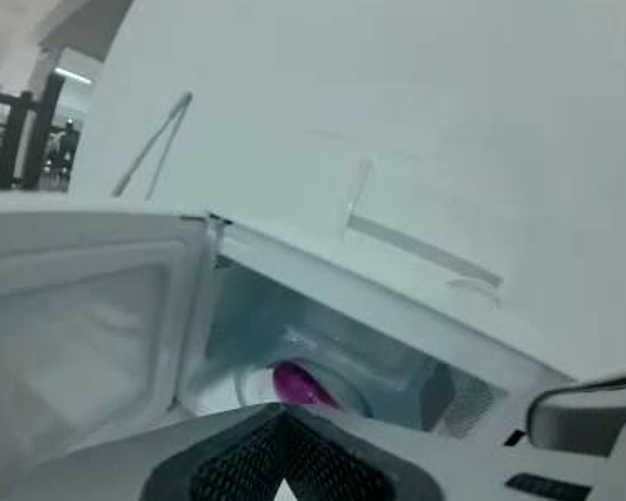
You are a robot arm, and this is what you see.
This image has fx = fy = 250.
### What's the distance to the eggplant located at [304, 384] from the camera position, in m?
0.259 m

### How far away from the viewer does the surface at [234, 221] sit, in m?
0.204 m

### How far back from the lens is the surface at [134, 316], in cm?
15.2 cm

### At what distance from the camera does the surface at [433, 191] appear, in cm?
44.7 cm

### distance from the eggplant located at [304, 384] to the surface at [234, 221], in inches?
7.6 in

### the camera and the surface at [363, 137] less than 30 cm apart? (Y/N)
N

